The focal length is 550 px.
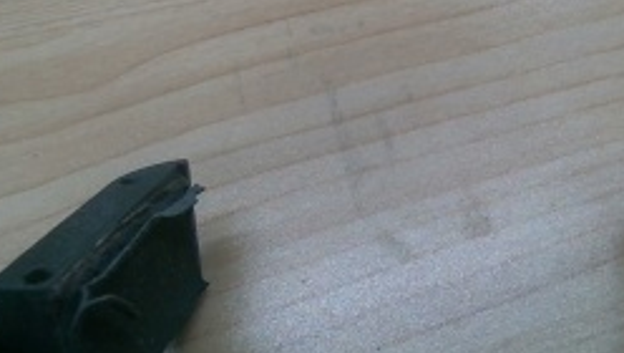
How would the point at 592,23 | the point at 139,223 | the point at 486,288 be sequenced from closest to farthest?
1. the point at 139,223
2. the point at 486,288
3. the point at 592,23

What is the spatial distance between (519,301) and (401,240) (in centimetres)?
2.5

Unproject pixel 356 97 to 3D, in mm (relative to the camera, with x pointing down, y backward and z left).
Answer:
(-18, -120, -10)

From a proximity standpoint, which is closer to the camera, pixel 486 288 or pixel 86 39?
pixel 486 288

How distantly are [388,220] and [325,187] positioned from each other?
14 mm

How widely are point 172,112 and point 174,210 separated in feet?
0.151

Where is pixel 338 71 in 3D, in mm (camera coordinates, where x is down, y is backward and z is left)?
(-24, -123, -6)

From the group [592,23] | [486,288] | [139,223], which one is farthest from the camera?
[592,23]

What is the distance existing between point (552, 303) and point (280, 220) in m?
0.054

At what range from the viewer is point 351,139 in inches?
4.56

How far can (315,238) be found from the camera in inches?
4.26

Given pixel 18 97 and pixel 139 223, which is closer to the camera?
pixel 139 223

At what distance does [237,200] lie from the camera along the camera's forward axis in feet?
0.371

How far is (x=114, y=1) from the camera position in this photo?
0.138m

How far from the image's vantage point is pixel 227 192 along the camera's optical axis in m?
0.114

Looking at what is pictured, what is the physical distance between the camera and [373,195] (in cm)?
11.0

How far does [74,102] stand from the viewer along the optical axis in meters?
0.126

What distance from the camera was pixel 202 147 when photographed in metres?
0.118

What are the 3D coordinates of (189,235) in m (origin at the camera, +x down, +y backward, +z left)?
(0.009, -0.087, 0.018)

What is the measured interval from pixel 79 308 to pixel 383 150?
0.067 metres

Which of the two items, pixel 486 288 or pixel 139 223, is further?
pixel 486 288

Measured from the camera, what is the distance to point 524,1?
0.127 meters
